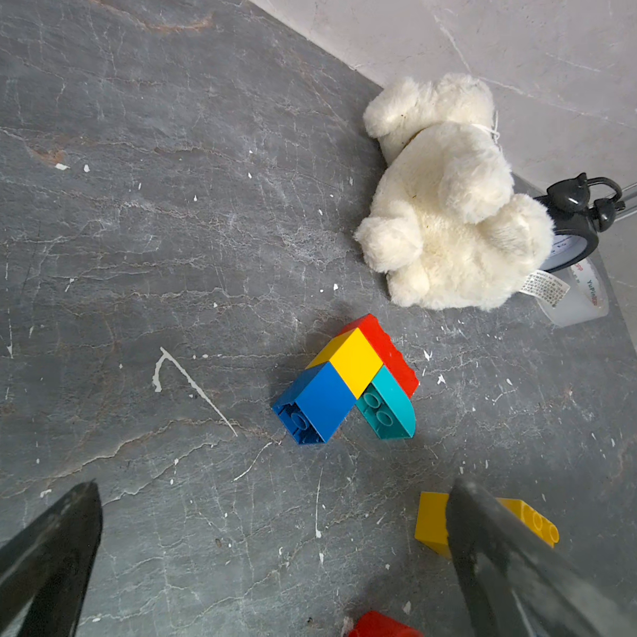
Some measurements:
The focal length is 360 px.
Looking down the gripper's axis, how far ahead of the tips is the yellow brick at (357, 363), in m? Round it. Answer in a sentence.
Depth-wise, along the approach, the yellow brick at (357, 363) lies in front of the fingers by 0.14 m.
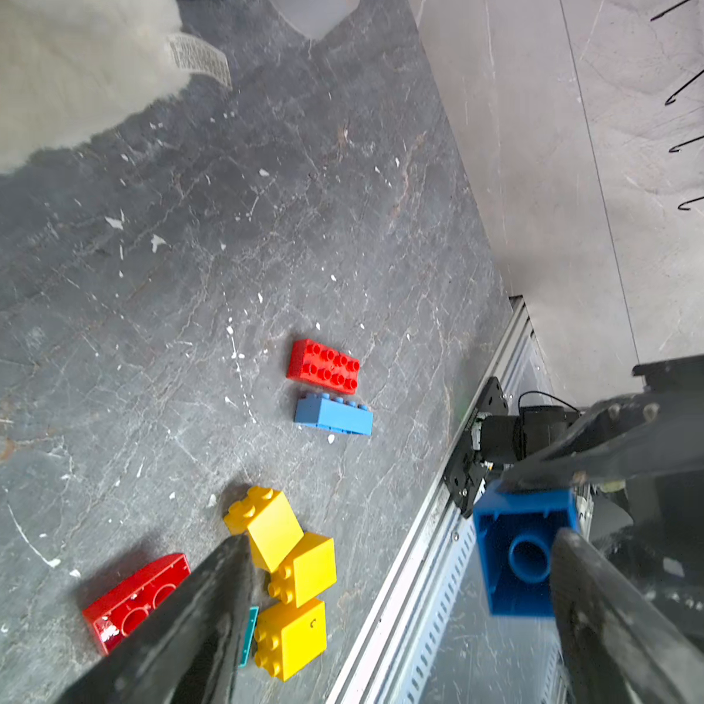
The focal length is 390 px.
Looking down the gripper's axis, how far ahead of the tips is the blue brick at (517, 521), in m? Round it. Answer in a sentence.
Depth-wise, along the approach, the blue brick at (517, 521) lies in front of the fingers by 0.03 m.
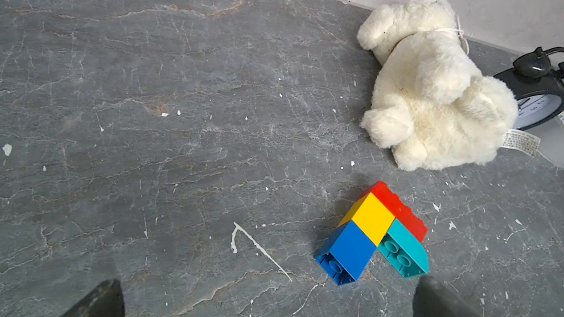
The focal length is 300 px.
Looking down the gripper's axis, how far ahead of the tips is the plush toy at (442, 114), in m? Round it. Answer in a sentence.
Depth-wise, along the approach, the plush toy at (442, 114) lies in front of the fingers by 0.24 m.
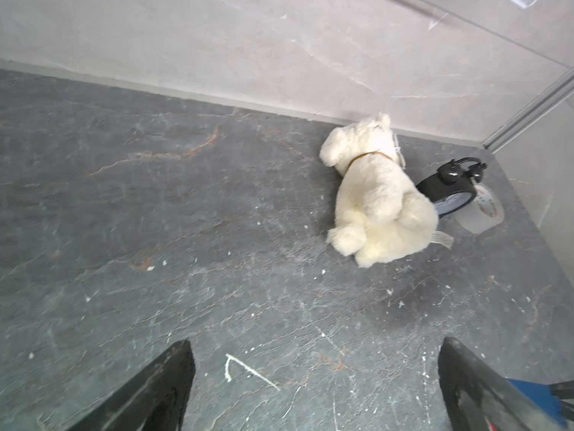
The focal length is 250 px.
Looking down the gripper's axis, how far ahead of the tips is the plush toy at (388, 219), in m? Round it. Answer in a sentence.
Depth-wise, along the approach, the plush toy at (388, 219) lies in front of the fingers by 0.22 m.
